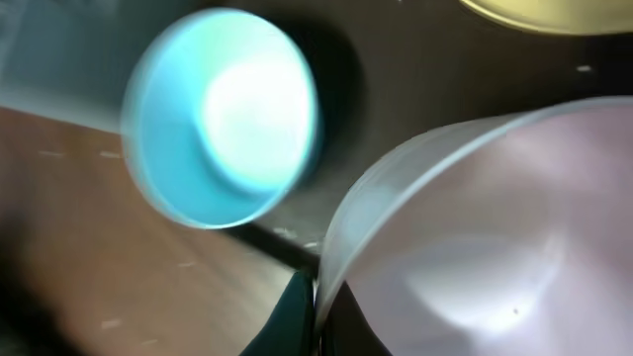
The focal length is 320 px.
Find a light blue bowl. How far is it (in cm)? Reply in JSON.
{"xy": [221, 122], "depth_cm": 22.6}
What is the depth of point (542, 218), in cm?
11.8
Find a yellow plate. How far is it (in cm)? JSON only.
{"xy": [552, 16], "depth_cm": 16.1}
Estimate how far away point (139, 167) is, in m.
0.19
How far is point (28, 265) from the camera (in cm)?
29.6
